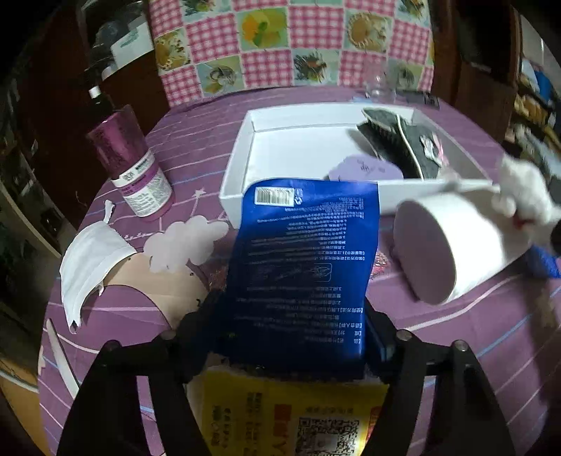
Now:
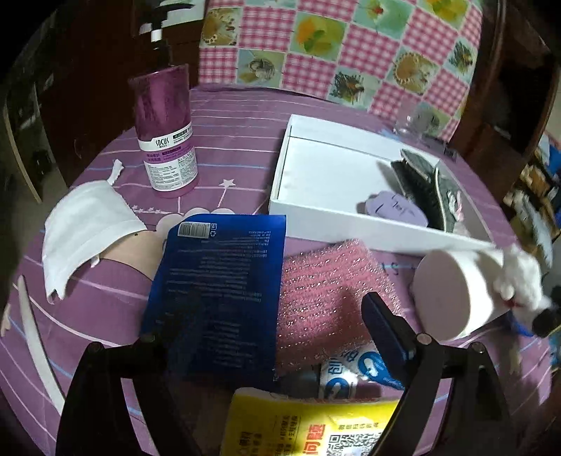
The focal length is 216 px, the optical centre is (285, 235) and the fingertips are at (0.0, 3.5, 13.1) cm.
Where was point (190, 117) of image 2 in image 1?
[148, 146]
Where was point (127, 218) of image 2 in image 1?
[118, 246]
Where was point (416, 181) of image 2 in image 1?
[385, 136]
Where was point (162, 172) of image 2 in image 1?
[138, 200]
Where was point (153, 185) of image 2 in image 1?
[136, 214]
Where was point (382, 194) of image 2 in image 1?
[346, 159]
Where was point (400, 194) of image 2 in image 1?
[371, 154]
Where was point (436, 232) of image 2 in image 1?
[411, 183]
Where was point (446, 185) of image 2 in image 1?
[419, 131]
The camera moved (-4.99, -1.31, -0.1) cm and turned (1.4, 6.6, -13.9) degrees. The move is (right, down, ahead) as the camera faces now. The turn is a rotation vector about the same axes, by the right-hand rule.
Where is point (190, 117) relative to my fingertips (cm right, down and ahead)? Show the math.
In image 1: (148, 146)
Lens distortion: too large to triangulate
Depth by eye ≈ 16.5 cm
Right of the camera ≈ -8.9 cm
Down from the camera ≈ -11.0 cm
Offset = (right, down, depth) - fingertips = (-8.9, -11.0, 16.5) - (0.0, 3.5, 13.1) = (-8.9, -14.5, 3.4) cm
Between the fingers? no
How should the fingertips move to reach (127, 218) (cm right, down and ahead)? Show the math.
In image 1: (118, 246)
Lens distortion: too large to triangulate
Depth by eye ≈ 16.5 cm
Right of the camera ≈ -15.1 cm
Down from the camera ≈ -1.7 cm
Offset = (right, down, depth) - fingertips = (-15.1, -1.7, 16.5) - (0.0, 3.5, 13.1) = (-15.1, -5.2, 3.4) cm
Between the fingers? no
